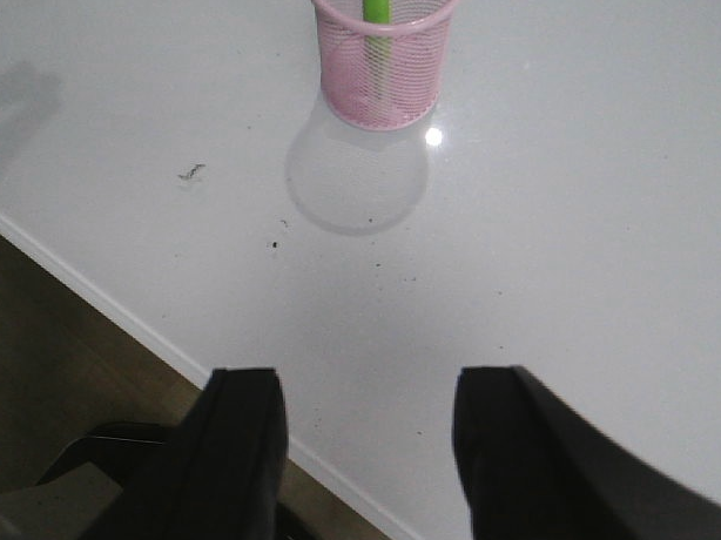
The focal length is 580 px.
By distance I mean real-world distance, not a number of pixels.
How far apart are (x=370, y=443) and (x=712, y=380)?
0.197 metres

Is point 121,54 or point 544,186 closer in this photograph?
point 544,186

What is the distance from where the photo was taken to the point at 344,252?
359 mm

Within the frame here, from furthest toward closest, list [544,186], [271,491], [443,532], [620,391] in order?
1. [544,186]
2. [620,391]
3. [443,532]
4. [271,491]

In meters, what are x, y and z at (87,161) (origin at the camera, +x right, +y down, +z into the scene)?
(-0.179, -0.071, 0.379)

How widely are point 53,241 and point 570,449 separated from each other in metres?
0.358

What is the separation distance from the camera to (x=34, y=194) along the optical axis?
37.0cm

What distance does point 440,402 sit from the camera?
33.0 centimetres

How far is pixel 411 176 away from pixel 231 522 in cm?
32.1

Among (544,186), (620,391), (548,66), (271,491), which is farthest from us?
(548,66)

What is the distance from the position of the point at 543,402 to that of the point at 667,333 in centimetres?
28.9

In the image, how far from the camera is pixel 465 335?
1.123 feet

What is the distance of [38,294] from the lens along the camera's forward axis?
1.184 m

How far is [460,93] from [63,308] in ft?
3.426

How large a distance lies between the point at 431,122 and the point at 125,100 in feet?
0.687

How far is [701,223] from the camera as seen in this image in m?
0.365

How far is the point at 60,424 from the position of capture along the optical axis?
110.2cm

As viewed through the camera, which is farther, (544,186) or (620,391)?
(544,186)

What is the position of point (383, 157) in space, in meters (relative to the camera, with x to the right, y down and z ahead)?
(0.015, -0.074, 0.380)

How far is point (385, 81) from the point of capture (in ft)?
1.103

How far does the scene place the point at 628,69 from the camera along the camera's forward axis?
401mm

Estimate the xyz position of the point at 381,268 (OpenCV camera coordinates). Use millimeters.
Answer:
(13, -1, 356)

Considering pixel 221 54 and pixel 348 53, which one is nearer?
pixel 348 53
